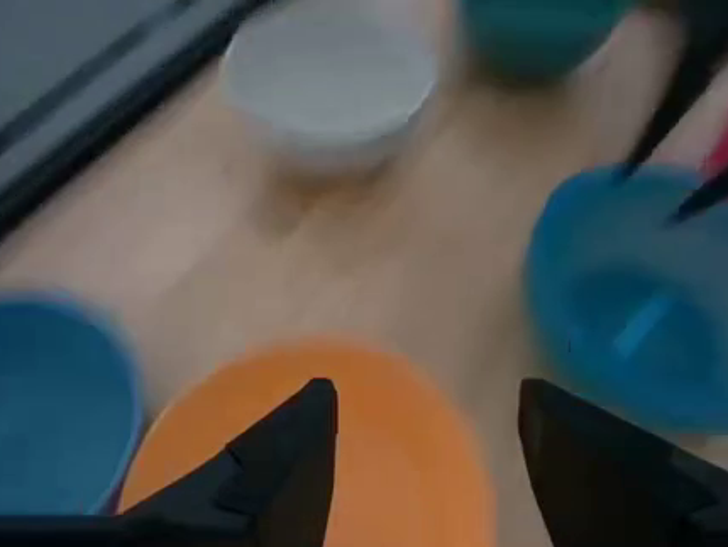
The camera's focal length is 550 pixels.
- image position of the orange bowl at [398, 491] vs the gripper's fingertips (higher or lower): Lower.
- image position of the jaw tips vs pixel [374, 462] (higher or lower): Higher.
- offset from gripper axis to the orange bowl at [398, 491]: Left: 0.3 cm / down: 15.0 cm.
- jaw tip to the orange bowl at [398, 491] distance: 22.1 cm.
